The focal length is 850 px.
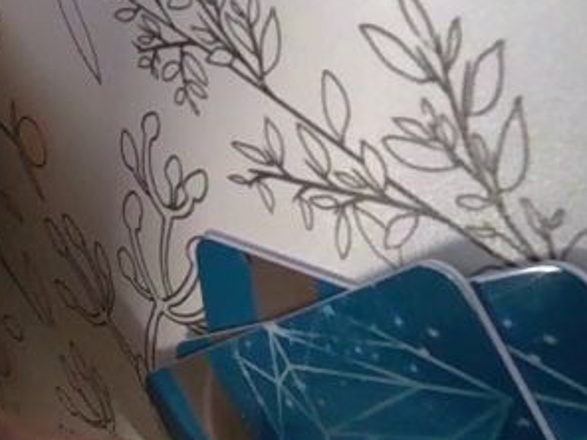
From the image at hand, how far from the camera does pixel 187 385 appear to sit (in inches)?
3.85

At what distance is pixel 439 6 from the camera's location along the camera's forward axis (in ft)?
0.189

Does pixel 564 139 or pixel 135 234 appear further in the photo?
pixel 135 234

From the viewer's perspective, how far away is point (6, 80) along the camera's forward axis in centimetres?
10.5

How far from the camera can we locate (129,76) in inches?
3.37

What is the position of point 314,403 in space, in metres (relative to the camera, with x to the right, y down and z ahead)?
(0.002, 0.018, 0.082)

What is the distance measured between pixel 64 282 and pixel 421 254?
0.063 meters

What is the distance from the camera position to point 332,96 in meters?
0.067

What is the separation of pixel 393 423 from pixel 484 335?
0.049 feet

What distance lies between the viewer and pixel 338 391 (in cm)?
7.9

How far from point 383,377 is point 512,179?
0.076 feet

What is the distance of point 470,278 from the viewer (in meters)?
0.064

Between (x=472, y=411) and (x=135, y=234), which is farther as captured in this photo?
(x=135, y=234)

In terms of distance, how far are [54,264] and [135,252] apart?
0.023m

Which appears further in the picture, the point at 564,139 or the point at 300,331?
the point at 300,331

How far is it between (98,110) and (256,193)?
25mm

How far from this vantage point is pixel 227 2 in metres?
0.072

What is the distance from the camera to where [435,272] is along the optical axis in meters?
0.066

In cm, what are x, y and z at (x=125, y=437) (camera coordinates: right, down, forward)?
(-2.3, 3.0, 11.7)

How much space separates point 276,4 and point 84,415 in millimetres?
80

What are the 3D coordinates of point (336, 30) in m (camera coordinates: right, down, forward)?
(0.003, -0.014, 0.064)
